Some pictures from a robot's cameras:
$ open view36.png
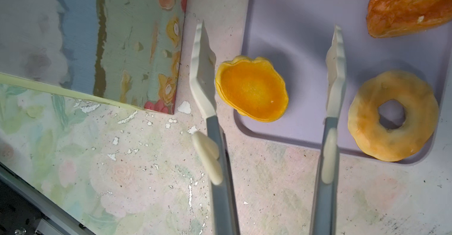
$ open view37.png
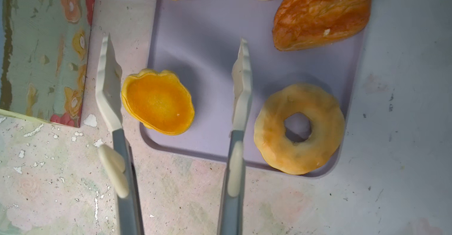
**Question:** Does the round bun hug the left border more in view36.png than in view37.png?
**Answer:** No

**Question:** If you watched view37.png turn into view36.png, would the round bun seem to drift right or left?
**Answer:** Right

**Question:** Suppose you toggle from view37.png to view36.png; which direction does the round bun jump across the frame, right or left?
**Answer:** Right

